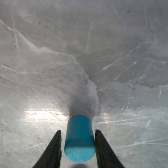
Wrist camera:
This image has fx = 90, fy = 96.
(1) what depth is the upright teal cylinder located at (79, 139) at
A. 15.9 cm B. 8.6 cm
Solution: B
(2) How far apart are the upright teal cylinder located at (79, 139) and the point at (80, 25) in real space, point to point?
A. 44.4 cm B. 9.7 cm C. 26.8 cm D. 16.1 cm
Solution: B
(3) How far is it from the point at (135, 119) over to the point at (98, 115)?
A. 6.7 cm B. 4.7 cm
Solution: B
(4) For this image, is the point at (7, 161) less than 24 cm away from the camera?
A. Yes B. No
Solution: A
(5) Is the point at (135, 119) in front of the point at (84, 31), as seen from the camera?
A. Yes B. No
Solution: B
